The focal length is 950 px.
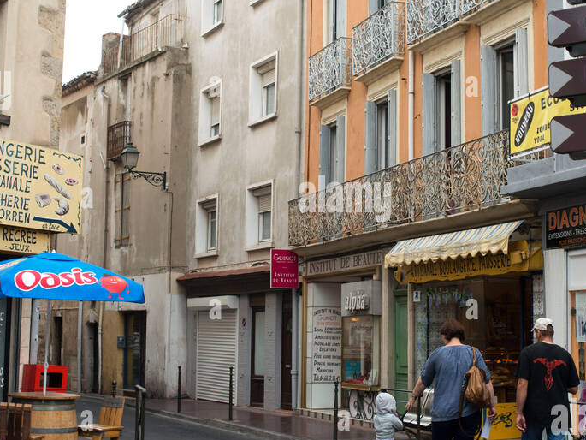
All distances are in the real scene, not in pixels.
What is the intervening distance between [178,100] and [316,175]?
7.52m

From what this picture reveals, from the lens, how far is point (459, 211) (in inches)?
662

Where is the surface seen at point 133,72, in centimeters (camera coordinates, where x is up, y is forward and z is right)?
(485, 3184, -522)

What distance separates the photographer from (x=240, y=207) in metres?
26.5

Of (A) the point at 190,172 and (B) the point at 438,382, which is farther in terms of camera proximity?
(A) the point at 190,172

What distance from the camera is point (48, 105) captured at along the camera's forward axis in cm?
1575

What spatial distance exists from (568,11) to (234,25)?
24.0 metres

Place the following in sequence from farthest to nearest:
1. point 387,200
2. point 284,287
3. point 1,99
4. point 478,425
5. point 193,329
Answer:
point 193,329, point 284,287, point 387,200, point 1,99, point 478,425

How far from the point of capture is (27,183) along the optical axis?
49.5 ft

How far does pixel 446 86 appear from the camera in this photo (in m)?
19.1

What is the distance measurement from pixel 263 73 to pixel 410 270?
9.64 meters

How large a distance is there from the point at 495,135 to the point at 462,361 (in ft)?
23.6

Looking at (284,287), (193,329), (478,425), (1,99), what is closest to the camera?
(478,425)

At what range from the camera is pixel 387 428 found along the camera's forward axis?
417 inches

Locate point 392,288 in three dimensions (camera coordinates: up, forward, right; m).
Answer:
(-1.45, 20.16, 2.11)

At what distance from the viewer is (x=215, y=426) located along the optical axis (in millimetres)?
20461

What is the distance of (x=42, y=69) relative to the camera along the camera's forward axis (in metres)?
15.7

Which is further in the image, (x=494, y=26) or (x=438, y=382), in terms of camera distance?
(x=494, y=26)

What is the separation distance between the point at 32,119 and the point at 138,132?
15.9m

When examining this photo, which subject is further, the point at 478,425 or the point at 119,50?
the point at 119,50

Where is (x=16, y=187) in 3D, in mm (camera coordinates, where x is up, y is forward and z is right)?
(490, 14921, -4237)

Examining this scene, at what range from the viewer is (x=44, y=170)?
15316 millimetres

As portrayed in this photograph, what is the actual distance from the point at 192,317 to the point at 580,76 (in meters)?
25.2
